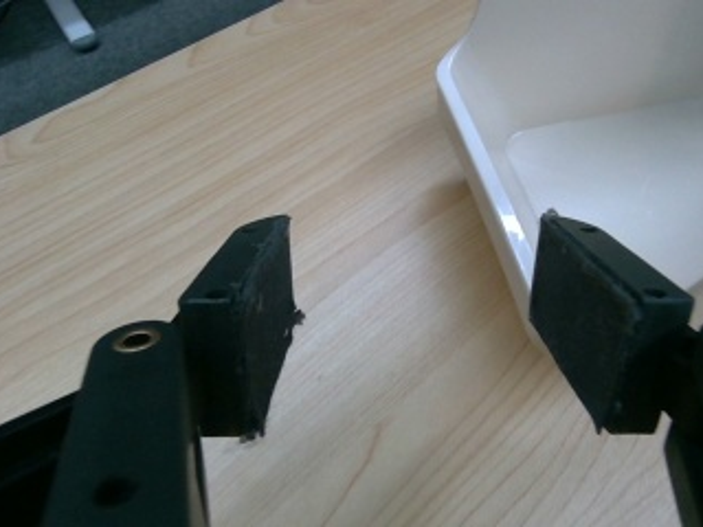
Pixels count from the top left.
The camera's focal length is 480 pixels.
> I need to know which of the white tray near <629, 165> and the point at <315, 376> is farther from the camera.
The white tray near <629, 165>.
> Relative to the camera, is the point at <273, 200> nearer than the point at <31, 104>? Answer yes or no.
Yes.
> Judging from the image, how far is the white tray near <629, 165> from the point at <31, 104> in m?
1.489 m.
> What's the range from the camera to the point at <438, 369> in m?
0.185 m.
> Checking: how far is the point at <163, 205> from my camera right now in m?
0.236 m.
